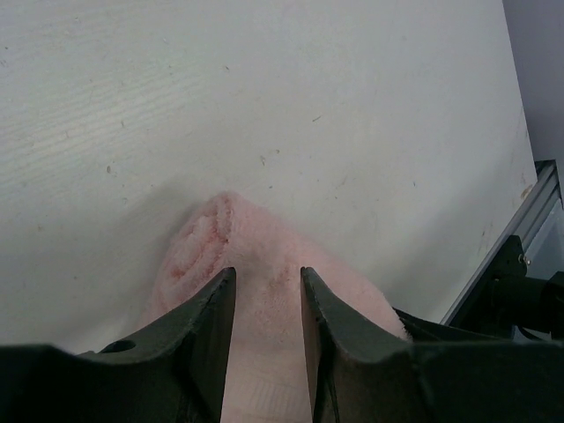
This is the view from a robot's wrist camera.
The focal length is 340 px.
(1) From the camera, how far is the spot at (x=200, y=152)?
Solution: 21.9cm
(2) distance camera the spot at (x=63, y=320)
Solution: 17.7cm
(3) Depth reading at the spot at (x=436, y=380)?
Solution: 3.2cm
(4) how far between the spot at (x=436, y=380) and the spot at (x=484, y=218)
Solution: 48.7cm
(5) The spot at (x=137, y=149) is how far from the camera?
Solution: 19.7cm
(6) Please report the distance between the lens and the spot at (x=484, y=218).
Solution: 45.2cm
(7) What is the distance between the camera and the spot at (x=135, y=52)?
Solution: 19.4cm
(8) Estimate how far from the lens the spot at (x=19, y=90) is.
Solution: 16.4cm
